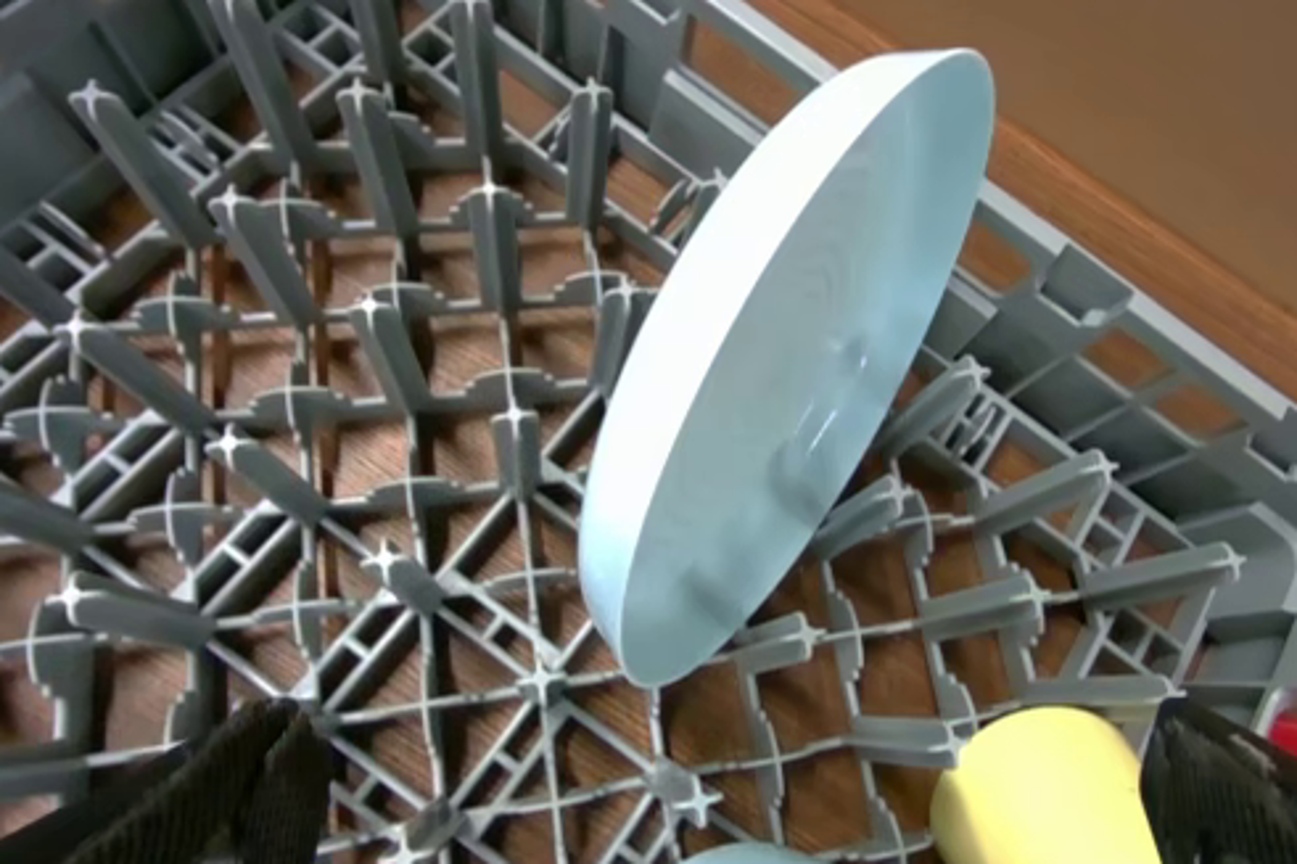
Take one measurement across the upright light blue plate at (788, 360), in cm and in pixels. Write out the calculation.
Physical span ~ 15.0 cm
Edges: (620, 659), (922, 54)
Span in pixels = sqrt((922 - 620)**2 + (659 - 54)**2) = 676 px
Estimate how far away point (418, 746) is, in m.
0.290
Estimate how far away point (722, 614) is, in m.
0.281
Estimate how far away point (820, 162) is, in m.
0.159
